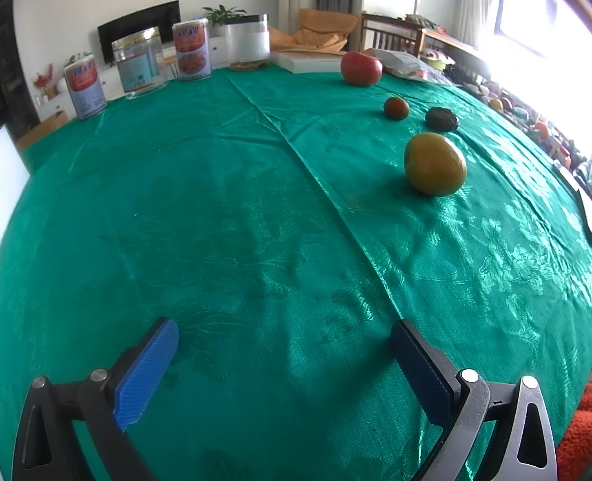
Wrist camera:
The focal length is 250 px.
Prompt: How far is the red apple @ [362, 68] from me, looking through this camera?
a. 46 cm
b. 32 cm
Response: b.

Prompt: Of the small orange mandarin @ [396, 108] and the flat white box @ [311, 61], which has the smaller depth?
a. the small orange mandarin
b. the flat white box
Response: a.

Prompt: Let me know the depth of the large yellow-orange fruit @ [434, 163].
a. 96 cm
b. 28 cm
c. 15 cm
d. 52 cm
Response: c.

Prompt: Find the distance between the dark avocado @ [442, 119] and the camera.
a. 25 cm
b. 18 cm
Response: a.

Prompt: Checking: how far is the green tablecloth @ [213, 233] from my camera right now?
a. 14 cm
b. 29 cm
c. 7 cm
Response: a.

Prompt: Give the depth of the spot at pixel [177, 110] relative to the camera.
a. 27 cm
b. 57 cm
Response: a.

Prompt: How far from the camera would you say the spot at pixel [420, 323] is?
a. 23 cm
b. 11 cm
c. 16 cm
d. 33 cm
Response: b.

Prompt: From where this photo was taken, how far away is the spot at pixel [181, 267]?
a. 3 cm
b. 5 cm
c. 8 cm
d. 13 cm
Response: d.

